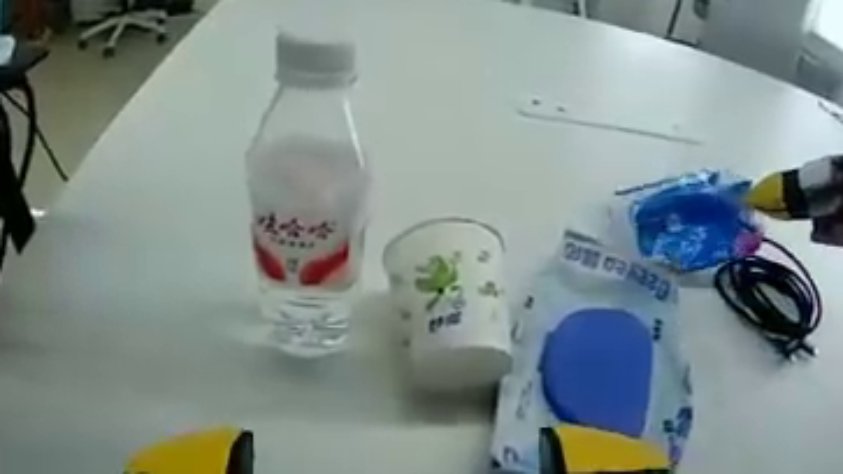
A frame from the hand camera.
Estimate where the paper cup is relative to the camera in 3D, returning x, y, z in centimeters with axes x right, y down, z forward.
(2.5, 3.2, 24.6)
xyz of the blue-and-white wipes pack relative to the camera, in centimeters, axes x right, y down, z forward.
(12.5, 7.6, 28.3)
